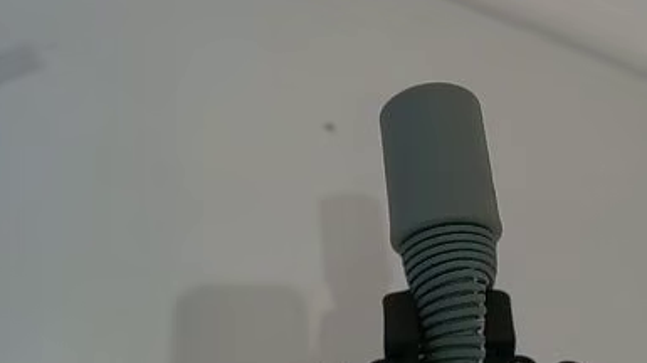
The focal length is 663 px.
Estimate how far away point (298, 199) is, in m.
0.272
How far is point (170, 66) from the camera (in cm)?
30.1
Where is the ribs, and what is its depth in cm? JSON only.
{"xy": [448, 279], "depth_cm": 16.3}
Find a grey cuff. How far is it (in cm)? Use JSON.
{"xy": [439, 160], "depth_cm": 17.2}
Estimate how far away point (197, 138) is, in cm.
28.2
